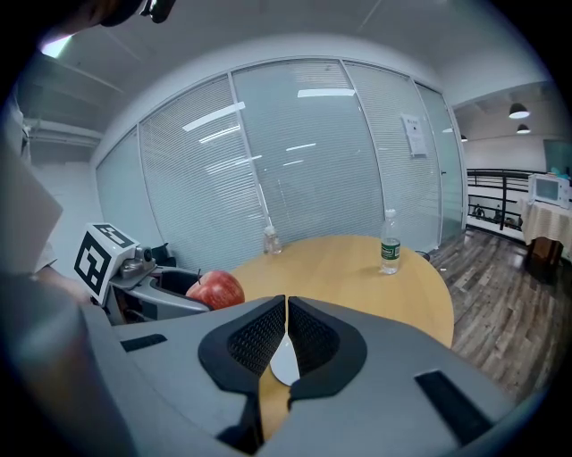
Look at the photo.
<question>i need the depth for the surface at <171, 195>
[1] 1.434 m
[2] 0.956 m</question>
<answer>2</answer>
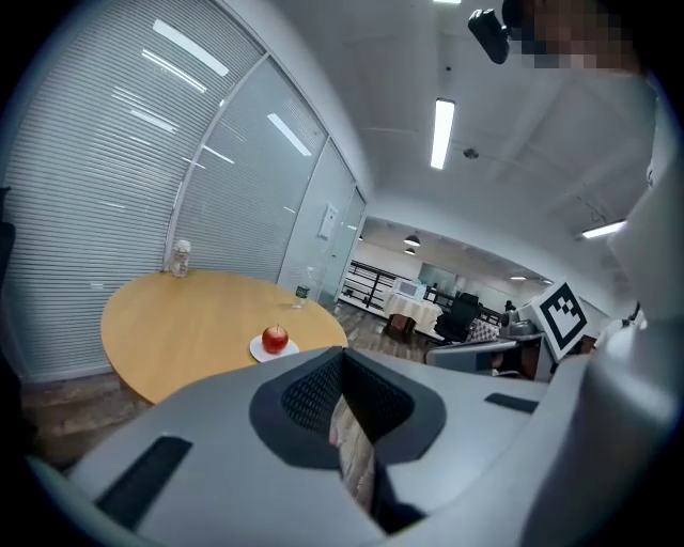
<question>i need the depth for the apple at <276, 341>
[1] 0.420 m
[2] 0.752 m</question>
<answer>1</answer>
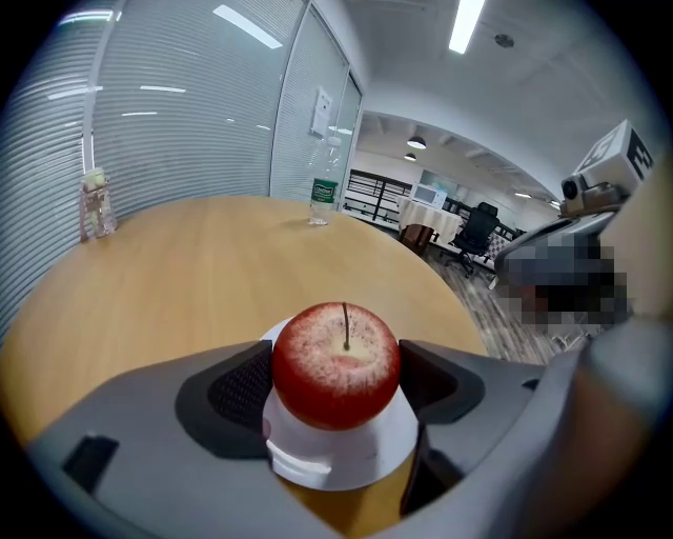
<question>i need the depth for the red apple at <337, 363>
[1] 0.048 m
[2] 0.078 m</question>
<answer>2</answer>
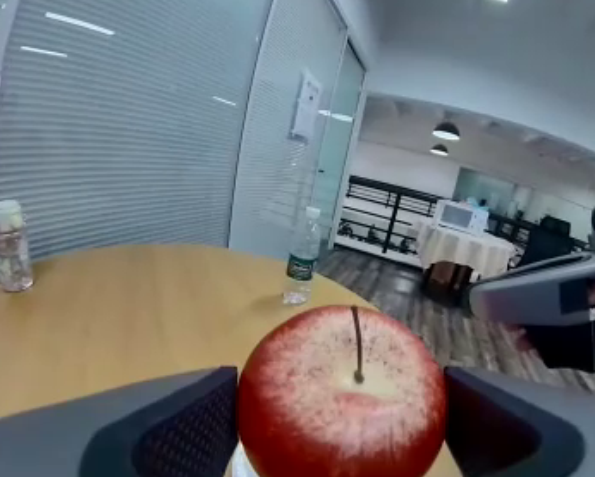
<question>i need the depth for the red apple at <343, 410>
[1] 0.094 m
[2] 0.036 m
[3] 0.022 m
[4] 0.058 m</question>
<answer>4</answer>
